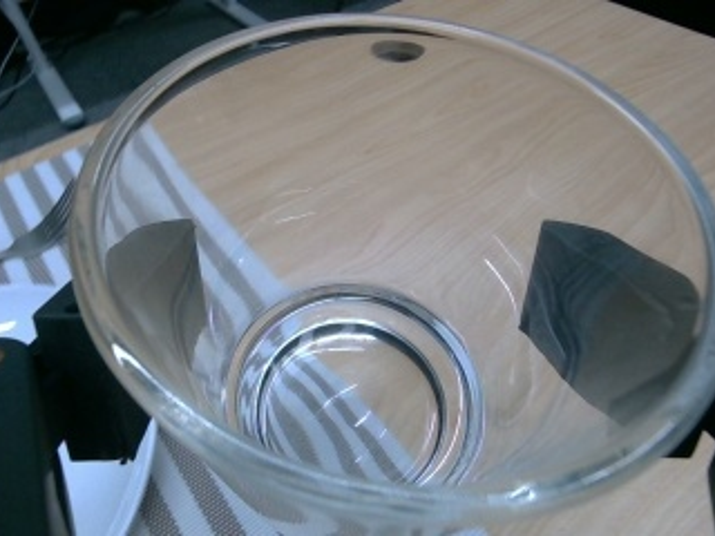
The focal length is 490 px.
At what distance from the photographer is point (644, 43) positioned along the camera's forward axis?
0.481 m

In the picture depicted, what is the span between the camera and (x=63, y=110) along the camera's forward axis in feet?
4.095

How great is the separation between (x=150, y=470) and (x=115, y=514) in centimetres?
2.3

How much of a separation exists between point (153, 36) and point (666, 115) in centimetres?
158.3

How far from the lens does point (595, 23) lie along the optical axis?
0.508 m

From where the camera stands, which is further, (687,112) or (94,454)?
(687,112)

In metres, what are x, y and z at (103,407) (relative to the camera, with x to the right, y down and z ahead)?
(-0.040, 0.022, 0.074)

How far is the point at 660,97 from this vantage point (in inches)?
16.60

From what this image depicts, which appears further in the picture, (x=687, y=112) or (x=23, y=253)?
(x=687, y=112)

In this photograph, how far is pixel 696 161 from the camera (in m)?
0.368

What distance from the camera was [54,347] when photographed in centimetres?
7.1

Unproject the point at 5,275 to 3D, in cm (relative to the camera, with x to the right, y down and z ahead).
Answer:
(-21.8, 0.5, 28.6)

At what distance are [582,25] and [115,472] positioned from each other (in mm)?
562

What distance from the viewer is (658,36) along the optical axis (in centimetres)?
49.0

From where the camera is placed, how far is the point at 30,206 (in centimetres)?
32.4

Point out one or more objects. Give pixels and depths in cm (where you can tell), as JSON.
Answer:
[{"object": "clear glass", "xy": [398, 278]}, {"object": "fork", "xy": [41, 235], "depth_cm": 30.4}]

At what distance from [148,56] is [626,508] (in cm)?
163.9
